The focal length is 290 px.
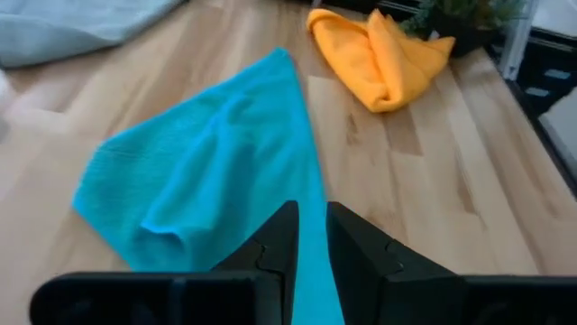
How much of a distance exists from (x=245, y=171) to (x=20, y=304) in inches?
6.59

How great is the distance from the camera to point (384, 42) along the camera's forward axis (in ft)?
1.264

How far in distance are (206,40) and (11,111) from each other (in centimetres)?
20.7

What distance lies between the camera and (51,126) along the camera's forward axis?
247mm

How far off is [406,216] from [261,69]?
225 mm

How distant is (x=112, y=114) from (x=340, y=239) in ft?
0.876

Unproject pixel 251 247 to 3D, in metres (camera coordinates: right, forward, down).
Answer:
(-0.009, 0.068, 0.019)

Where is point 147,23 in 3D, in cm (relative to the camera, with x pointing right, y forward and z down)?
(-17.2, 34.6, -17.1)

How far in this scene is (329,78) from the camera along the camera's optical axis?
364 mm

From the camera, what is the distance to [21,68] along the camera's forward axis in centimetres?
27.6

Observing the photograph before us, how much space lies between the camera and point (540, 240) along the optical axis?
11.03 inches

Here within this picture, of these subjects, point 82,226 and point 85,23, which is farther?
point 85,23

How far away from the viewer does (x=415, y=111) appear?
36.1 cm

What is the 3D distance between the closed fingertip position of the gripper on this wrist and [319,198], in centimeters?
14.8

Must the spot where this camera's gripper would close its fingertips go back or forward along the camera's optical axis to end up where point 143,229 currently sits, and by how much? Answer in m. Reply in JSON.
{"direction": "forward", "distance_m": 0.101}

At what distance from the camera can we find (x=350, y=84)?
0.349 metres

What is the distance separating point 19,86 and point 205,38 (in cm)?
19.2

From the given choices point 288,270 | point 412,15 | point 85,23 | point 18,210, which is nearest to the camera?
point 288,270

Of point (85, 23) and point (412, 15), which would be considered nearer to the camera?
point (85, 23)

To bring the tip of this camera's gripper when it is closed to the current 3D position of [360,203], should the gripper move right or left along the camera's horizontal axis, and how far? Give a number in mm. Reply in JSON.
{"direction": "right", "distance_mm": 53}

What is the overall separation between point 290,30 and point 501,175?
1.065ft

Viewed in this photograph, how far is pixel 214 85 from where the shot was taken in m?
0.316

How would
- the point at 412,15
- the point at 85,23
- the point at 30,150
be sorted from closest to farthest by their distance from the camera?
the point at 30,150, the point at 85,23, the point at 412,15

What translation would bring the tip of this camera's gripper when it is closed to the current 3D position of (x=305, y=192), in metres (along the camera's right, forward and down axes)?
(0.002, 0.148, 0.005)

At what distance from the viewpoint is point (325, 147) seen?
0.297 metres

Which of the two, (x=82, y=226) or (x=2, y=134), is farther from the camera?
(x=2, y=134)

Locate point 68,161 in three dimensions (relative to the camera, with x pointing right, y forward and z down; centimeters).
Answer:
(-17.9, 23.2, -0.4)
